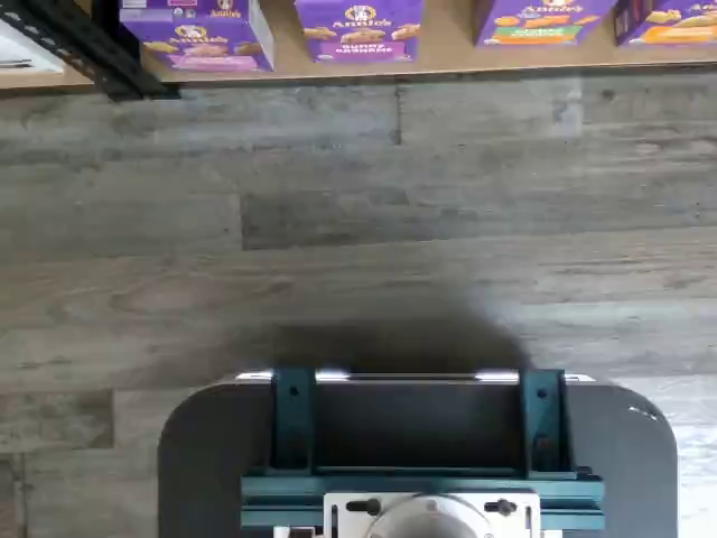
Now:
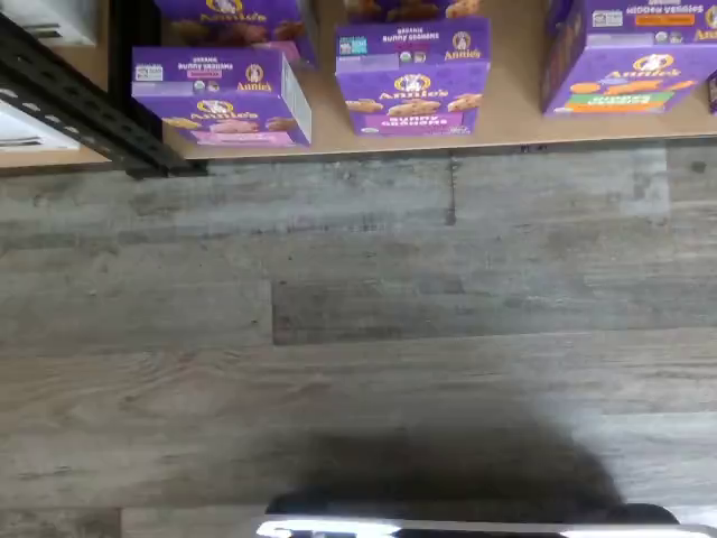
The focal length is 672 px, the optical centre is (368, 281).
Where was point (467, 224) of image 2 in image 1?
[411, 144]
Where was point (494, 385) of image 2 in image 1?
[433, 281]
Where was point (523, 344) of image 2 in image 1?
[458, 247]
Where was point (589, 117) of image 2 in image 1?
[514, 48]
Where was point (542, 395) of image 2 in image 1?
[473, 289]
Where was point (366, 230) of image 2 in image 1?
[324, 149]
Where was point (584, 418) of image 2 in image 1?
[506, 308]
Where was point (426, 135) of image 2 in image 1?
[374, 62]
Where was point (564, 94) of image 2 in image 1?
[490, 27]
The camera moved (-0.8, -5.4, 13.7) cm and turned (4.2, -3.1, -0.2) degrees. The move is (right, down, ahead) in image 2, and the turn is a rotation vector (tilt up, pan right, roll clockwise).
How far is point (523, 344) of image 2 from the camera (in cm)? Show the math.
In image 1: (458, 247)
Lens distortion: small
Without the rotation = (458, 247) rotated by (-4.2, 3.1, 0.2) degrees = (495, 297)
Parallax in y = 297 - 344 = -47 px
Pixels from centre = 297 - 281 = 16 px
Depth = (focal length * move down - pixels from centre * move ahead) / parallax = (672 * (-5.4) - 16 * 13.7) / (-47) = (-3628.8 - 219.2) / (-47) = -3848 / (-47) = 81.9 cm
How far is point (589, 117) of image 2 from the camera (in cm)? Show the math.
In image 1: (514, 48)
Lens distortion: small
Without the rotation = (514, 48) rotated by (-4.2, 3.1, 0.2) degrees = (550, 100)
Parallax in x = 550 - 589 = -39 px
Pixels from centre = 550 - 368 = 182 px
Depth = (focal length * move right - pixels from centre * move ahead) / parallax = (672 * (-0.8) - 182 * 13.7) / (-39) = (-537.6 - 2493.4) / (-39) = -3031 / (-39) = 77.7 cm
